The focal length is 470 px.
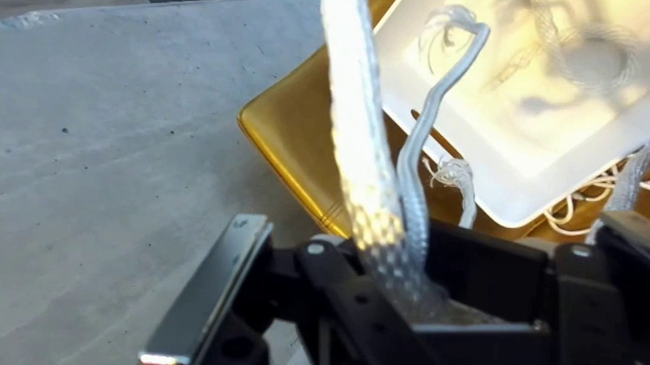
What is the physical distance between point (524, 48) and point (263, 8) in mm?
682

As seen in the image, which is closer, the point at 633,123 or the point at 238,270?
the point at 238,270

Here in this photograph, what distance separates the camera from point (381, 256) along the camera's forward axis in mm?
127

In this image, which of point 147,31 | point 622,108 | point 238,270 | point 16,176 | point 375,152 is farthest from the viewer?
point 147,31

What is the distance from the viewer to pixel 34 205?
0.515 m

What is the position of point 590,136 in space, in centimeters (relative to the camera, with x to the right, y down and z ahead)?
(35.7, -6.2, 63.2)

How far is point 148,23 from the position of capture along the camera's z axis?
2.625 ft

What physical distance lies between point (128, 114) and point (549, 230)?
63.6 centimetres

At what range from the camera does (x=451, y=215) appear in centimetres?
65.3

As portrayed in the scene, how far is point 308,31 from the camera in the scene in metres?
1.220

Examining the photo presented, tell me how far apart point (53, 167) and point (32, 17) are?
246 millimetres

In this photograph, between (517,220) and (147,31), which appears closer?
(517,220)

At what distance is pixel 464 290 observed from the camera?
4.70 inches

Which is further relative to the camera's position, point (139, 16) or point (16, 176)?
point (139, 16)

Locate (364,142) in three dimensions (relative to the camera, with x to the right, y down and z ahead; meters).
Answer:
(0.011, -0.011, 0.132)

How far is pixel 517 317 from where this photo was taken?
9.4 centimetres

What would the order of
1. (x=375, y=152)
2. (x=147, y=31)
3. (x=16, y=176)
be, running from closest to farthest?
1. (x=375, y=152)
2. (x=16, y=176)
3. (x=147, y=31)

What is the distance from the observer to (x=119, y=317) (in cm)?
51.5

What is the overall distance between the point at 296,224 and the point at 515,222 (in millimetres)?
350

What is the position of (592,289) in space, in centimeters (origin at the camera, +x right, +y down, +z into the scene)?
(5.8, 2.3, 10.2)

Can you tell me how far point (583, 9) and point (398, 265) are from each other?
1.971ft

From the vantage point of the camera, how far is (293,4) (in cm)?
123.7

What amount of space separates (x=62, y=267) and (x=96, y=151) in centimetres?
16.7
